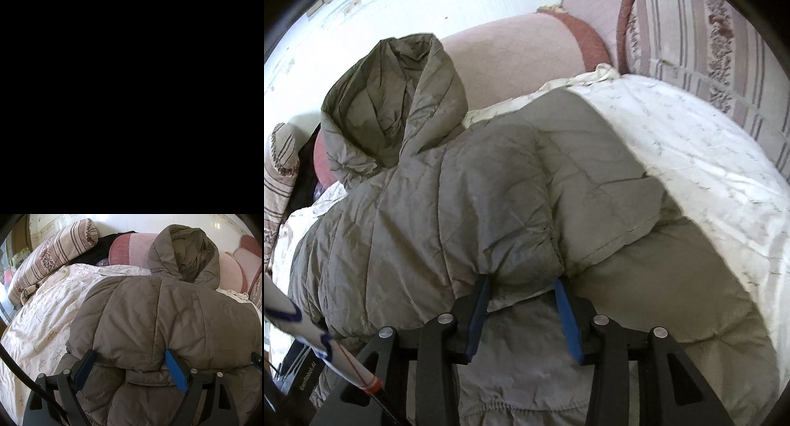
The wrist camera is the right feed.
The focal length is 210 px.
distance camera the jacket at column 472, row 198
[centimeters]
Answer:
It's roughly 12.6 cm from the lens.
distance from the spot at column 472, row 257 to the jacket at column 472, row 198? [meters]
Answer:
About 0.037 m apart.
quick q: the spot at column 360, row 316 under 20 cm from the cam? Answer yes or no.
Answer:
yes
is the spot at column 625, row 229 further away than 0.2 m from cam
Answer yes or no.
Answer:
no
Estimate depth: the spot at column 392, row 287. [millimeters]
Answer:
About 108 mm.
